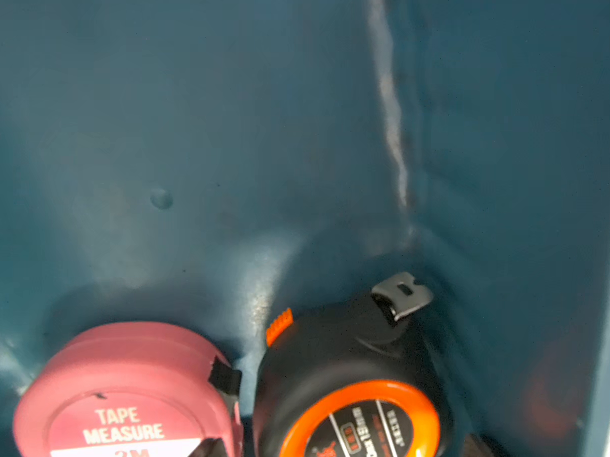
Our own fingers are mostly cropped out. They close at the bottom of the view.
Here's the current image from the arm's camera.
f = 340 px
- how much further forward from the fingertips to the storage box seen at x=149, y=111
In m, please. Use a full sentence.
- Only counting the approach direction, the storage box seen at x=149, y=111 is forward of the fingertip plane by 0.026 m.
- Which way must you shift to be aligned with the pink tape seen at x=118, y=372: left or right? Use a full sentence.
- Relative to the gripper, the pink tape seen at x=118, y=372 is on the left.
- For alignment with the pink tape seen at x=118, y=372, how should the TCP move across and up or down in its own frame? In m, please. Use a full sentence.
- The in-plane displacement from the gripper axis to the pink tape seen at x=118, y=372 amounts to 0.057 m to the left and 0.022 m up.
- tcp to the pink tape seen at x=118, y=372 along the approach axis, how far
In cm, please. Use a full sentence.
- The approach-axis offset between the TCP and the pink tape seen at x=118, y=372 is 0.5 cm.
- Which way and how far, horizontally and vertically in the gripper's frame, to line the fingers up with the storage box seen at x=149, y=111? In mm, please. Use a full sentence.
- Aligning the claw with the storage box seen at x=149, y=111 in gripper coordinates takes 44 mm to the left and 81 mm up.
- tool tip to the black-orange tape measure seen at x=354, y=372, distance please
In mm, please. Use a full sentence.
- The Euclidean distance from the gripper fingertips to the black-orange tape measure seen at x=354, y=372 is 27 mm.
